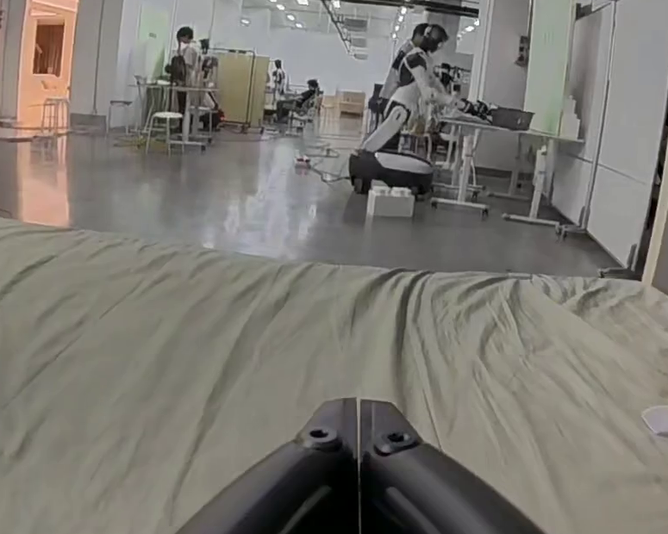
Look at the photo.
Query: How far away does the point at [151, 140] sit from the point where this was shot, in feet? Just the number.
Result: 18.1
Query: How far into the scene is the point at [429, 256], counting from the camera, in feet? Just the number.
Result: 9.0
Query: Along the viewing direction, how far away is the point at [47, 168], in feet? Just the number.
Result: 13.3
Query: How far back from the point at [586, 431] is the point at [101, 125] along the optical axis, in feet? Just the number.
Result: 19.0
Query: Is distance camera to the point at [153, 205] smaller than 6 ft?
Result: no
Query: Say the depth of the point at [625, 10]. Report lengths in feet. Just the number.
Result: 8.4
Query: If I drew a straight line from the point at [101, 125] to the point at [47, 168], how long would it be, in feet? Just the number.
Result: 8.5
